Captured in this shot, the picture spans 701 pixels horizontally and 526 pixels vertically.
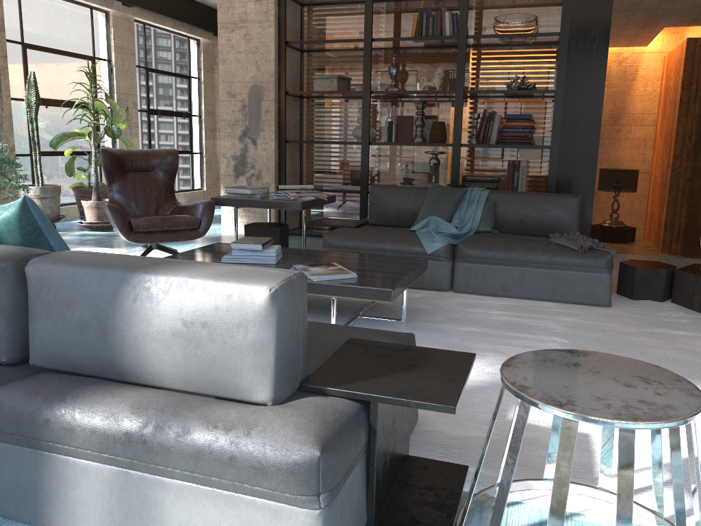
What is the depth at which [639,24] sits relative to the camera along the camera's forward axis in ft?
27.2

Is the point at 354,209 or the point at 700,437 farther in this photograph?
the point at 354,209

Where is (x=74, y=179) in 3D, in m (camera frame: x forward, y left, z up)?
(7.84, 3.56, 1.07)

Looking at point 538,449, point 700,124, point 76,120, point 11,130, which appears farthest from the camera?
point 700,124

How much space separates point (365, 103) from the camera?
20.4 feet

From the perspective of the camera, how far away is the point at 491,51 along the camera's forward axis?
6336mm

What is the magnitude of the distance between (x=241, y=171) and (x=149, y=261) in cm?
518

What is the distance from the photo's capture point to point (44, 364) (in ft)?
5.61

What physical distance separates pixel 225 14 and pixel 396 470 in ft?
19.1

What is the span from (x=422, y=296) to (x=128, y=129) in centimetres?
615

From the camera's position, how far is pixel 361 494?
1.56m

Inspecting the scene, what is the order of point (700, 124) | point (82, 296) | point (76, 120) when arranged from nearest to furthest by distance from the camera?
point (82, 296)
point (76, 120)
point (700, 124)

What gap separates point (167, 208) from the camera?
5.25m

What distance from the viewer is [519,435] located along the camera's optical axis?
136cm

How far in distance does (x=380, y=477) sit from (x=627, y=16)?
800cm

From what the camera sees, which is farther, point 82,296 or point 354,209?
point 354,209

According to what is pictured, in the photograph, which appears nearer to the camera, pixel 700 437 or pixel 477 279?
pixel 700 437

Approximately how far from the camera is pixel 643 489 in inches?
72.8

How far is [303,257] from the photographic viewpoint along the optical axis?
3784 millimetres

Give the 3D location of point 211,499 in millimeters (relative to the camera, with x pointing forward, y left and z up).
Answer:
(1410, 322, -549)

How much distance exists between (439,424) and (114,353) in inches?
47.4

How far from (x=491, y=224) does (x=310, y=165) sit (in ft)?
10.5

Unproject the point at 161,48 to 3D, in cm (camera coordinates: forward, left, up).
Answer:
(932, 290, 330)
